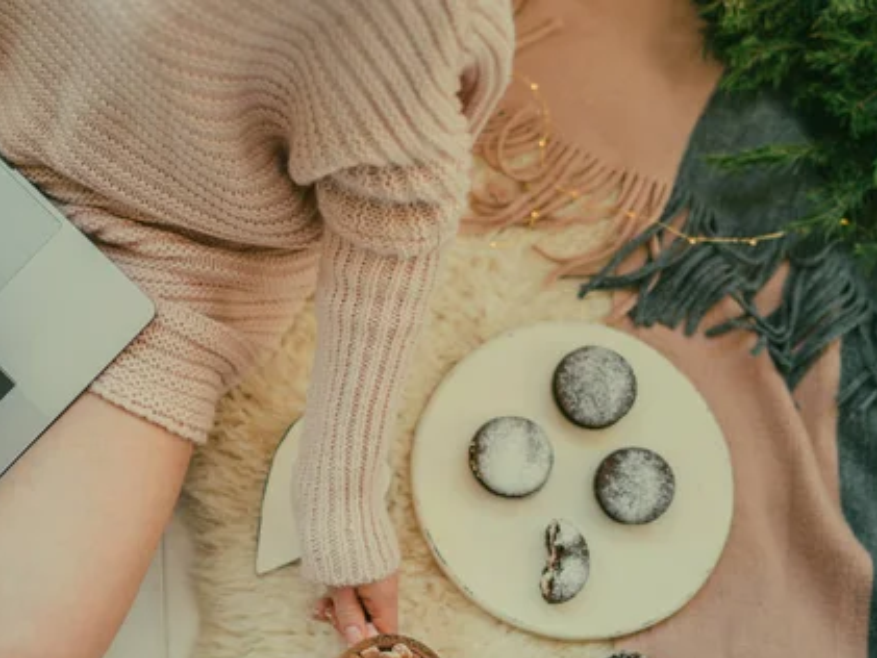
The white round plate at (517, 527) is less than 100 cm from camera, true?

Nope

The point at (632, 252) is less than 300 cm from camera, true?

Yep

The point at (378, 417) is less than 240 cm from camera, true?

Yep

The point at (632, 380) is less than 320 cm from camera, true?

Yep

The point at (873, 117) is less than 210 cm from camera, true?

Yep

